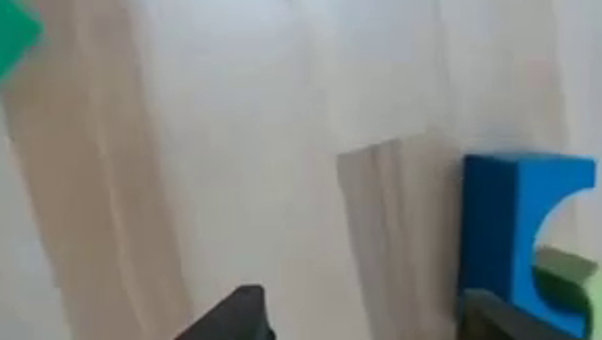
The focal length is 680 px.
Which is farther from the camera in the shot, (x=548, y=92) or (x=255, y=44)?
(x=548, y=92)

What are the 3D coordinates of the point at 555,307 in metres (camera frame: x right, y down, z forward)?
(0.084, 0.045, 0.221)

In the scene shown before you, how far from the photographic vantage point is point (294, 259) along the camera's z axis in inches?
8.50

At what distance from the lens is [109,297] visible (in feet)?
0.652

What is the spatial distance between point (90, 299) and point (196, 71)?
7.3 centimetres

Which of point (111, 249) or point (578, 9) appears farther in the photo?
point (578, 9)

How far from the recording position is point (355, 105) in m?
0.216

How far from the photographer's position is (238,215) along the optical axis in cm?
20.8

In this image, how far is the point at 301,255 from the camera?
8.53 inches

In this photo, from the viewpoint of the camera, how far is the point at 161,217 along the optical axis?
0.201 meters

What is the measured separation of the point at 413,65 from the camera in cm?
22.0

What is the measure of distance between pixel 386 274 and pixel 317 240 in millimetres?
28

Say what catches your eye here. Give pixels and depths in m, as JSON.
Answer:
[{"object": "blue arch", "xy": [519, 228], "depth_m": 0.205}]

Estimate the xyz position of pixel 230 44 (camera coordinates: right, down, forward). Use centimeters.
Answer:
(-2.1, -3.6, 20.1)

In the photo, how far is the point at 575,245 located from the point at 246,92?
0.137m

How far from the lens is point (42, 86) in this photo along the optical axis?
18.6 cm

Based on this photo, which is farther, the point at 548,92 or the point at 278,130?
the point at 548,92

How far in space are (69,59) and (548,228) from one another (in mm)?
173
